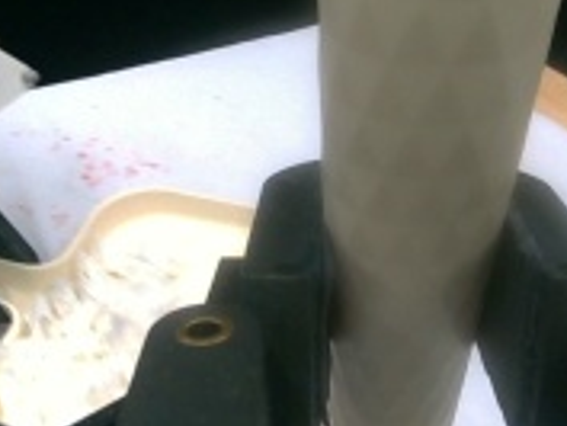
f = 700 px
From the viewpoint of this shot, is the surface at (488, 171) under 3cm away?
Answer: no
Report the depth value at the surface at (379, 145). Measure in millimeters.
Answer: roughly 73mm
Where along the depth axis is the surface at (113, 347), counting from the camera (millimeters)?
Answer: roughly 320mm
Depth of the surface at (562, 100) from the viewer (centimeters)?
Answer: roughly 55.4cm
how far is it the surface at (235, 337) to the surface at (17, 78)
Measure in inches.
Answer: roughly 9.2in
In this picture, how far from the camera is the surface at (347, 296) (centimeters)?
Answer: roughly 9.0cm
